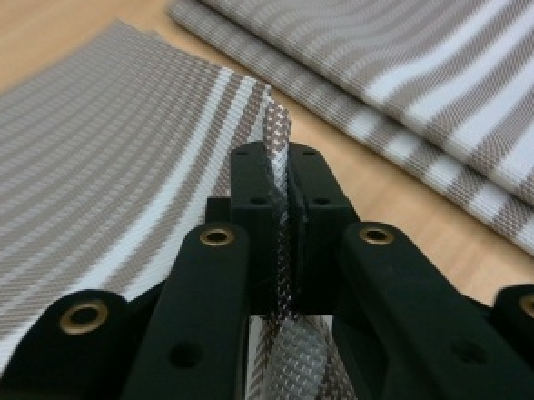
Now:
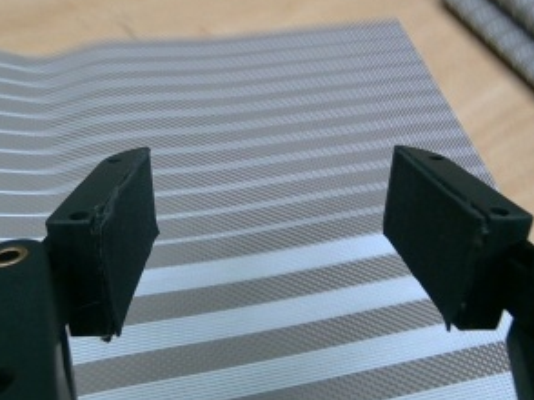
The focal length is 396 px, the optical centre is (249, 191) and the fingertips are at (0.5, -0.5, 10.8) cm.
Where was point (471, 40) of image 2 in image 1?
[209, 52]
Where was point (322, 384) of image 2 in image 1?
out of view
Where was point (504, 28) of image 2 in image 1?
[226, 33]
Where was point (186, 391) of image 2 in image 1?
out of view
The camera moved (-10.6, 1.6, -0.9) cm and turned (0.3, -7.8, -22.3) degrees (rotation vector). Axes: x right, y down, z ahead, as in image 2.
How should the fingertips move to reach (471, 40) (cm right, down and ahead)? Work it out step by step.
In image 1: (209, 52)
Lens distortion: small
With the camera's turn undone = (209, 52) rotated by (-0.3, 7.8, 22.3) degrees = (317, 59)
Parallax in x = 317 − 471 = -154 px
Pixels from centre = 317 − 249 = 68 px
Depth = (focal length × move right − pixels from centre × move ahead) ÷ parallax = (396 × (-10.6) − 68 × (-0.9)) ÷ (-154) = (-4197.6 − (-61.2)) ÷ (-154) = -4136.4 ÷ (-154) = 26.9 cm
Right of the camera ≈ 15.3 cm
Down from the camera ≈ -10.3 cm
From the fingertips = (right, down, depth) − fingertips = (15.3, -10.3, 26.9) − (0.5, -0.5, 10.8) = (14.8, -9.8, 16.1) cm
Between the fingers? no
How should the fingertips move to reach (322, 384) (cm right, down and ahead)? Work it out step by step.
In image 1: out of view, so can't triangulate
Depth by eye ≈ 15.6 cm
Right of the camera = (x − centre x) × depth ÷ focal length = (322 − 249) × 15.6 ÷ 396 = 2.9 cm
Down from the camera = (y − centre y) × depth ÷ focal length = (384 − 191) × 15.6 ÷ 396 = 7.6 cm
From the fingertips = (right, down, depth) − fingertips = (2.9, 7.6, 15.6) − (0.5, -0.5, 10.8) = (2.4, 8.1, 4.8) cm
Between the fingers? no
